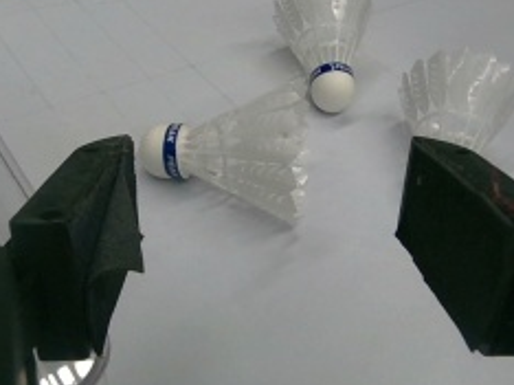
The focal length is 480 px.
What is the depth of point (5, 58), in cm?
27.8
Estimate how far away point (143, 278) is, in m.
0.193
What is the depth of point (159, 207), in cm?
21.9
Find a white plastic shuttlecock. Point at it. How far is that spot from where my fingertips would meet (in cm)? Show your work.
Where the fingertips would meet: pixel (267, 182), depth ~ 10.8 cm
White plastic shuttlecock: pixel (460, 91), depth ~ 23.8 cm
Forward = object depth - fingertip depth = 23.8 - 10.8 = 13.0 cm
Right of the fingertips ~ 10.2 cm
Down from the fingertips ~ -5.1 cm
Straight-line distance = sqrt(forward**2 + right**2 + down**2) = sqrt(13.0**2 + 10.2**2 + (-5.1)**2) = 17.3 cm
